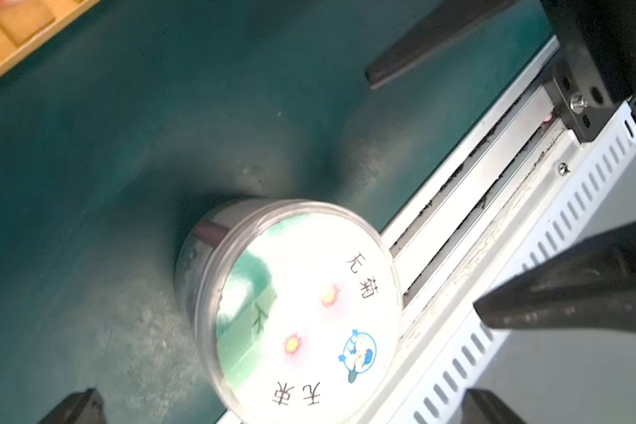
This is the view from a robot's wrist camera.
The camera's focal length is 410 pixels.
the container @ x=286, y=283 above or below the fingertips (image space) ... above
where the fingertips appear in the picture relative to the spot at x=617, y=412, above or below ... above
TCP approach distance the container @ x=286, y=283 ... 2.2 inches
